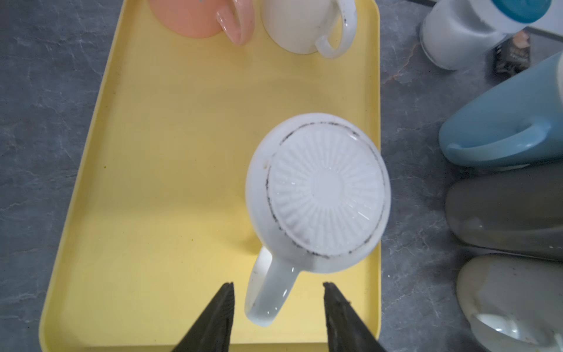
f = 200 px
### Suppose a haze effect is added that grows stronger toward the bottom of the picture; which of the cream mug located at column 298, row 24 or the light blue mug located at column 502, row 128 looks hazier?
the light blue mug

### If this were one lens of a stereo pair, which would show the larger disparity between left and right images: the light blue mug located at column 502, row 128 or the white glazed ceramic mug located at column 322, row 188?
the white glazed ceramic mug

### Between the pale grey mug located at column 512, row 298 and the image centre, which has the smaller pixel x-coordinate, the centre or the object?
the centre

### Which of the dark grey mug located at column 512, row 213 or the pale grey mug located at column 512, row 298 would a wiper moving downward from the image's top border reach sooner?
the dark grey mug

### Relative to the light blue mug located at column 502, row 128, does the white glazed ceramic mug located at column 322, row 188 belong to the foreground or the background of the shot?
the foreground

### Reading the image from its top edge downward, does the peach glossy mug located at column 188, row 18 come before the light blue mug located at column 502, row 128?
yes

